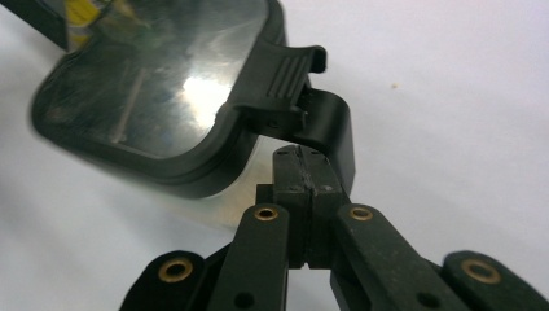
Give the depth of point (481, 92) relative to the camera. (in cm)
~15.8 centimetres
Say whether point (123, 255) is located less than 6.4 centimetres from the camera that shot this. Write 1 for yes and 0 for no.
0
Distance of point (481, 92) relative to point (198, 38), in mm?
~155 millimetres
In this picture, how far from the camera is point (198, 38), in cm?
~10.5 centimetres
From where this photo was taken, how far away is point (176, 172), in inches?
~3.3 inches
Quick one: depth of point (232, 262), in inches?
~2.1 inches
